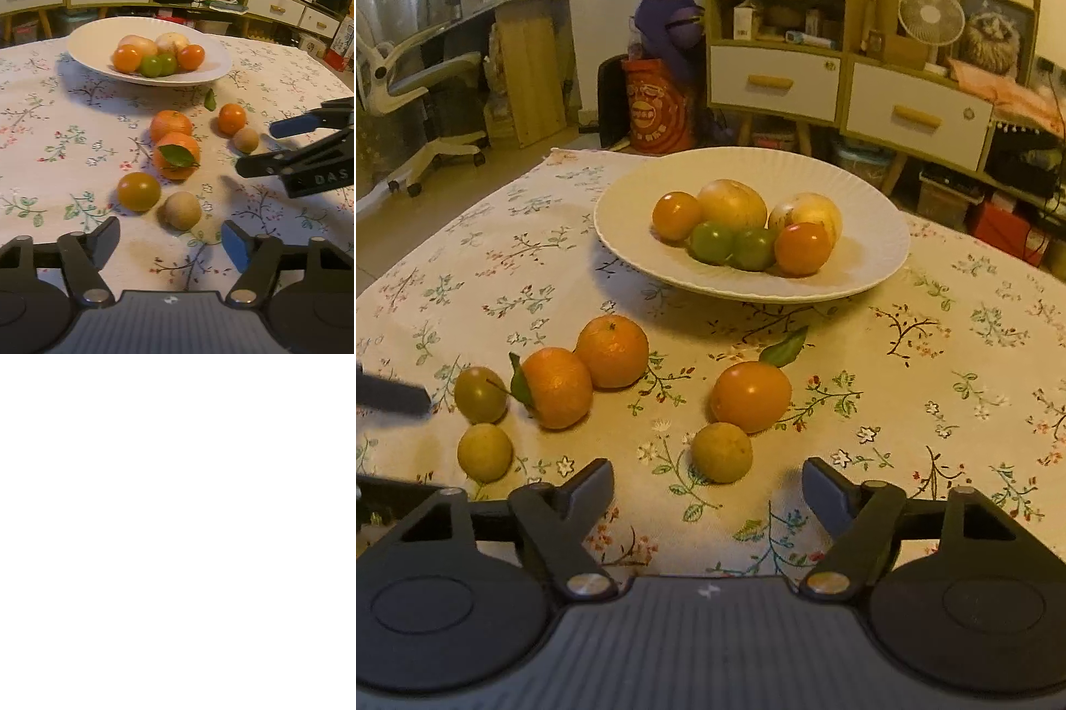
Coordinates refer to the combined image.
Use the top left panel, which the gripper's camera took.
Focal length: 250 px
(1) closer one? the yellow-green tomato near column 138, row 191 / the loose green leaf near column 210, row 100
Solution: The yellow-green tomato is closer to the camera.
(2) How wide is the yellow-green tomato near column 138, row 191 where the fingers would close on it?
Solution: Maybe 3.1 centimeters.
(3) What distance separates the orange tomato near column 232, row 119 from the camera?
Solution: About 24.6 centimeters.
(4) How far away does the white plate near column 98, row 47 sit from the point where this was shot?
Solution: Somewhere near 29.3 centimeters.
